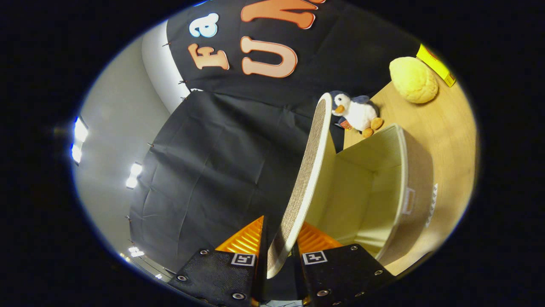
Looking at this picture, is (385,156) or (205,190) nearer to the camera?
(385,156)

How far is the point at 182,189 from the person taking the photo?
2.490ft

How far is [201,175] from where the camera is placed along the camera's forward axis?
81.1cm

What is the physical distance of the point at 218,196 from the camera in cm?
78.0

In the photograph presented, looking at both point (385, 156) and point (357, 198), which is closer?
point (385, 156)

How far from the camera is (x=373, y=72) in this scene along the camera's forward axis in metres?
0.369

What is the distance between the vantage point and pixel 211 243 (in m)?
0.662

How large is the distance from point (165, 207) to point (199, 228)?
0.316 meters

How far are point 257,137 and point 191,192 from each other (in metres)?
0.612

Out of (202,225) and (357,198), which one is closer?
(357,198)

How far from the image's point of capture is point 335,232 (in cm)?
25.9

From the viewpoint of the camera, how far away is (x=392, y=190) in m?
0.234

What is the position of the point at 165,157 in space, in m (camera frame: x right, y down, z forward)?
(-0.852, -0.014, 0.819)

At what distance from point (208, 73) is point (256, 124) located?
59.4 cm

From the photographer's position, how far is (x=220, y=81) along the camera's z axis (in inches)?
32.41

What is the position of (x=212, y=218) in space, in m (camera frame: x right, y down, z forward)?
(-0.400, 0.420, 0.725)

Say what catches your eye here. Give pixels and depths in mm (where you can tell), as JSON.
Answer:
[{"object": "yellow carton", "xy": [436, 64]}, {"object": "yellow round cushion", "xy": [413, 80]}, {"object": "storage box", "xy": [404, 179]}, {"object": "plush penguin", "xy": [357, 113], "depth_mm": 399}, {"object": "wooden table", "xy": [446, 128]}]

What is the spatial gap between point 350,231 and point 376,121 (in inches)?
15.70
